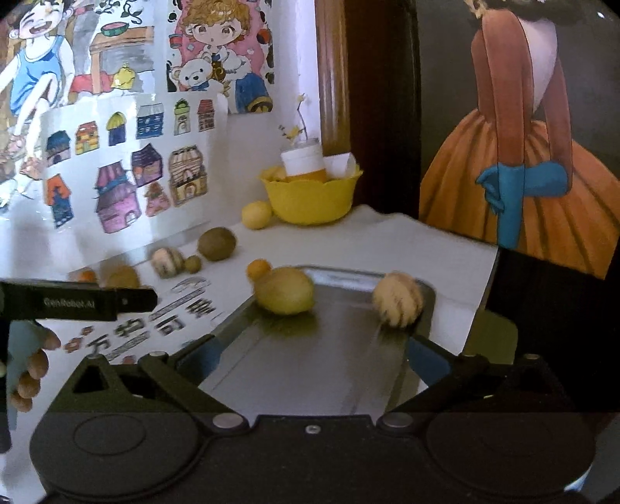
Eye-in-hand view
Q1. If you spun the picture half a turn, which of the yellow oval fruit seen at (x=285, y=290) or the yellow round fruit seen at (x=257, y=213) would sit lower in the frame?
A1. the yellow round fruit

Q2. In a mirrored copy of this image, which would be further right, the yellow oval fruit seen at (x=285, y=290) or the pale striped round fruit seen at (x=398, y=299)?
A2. the yellow oval fruit

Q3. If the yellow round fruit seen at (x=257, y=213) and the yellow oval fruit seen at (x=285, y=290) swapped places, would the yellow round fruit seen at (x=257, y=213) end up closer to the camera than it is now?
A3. yes

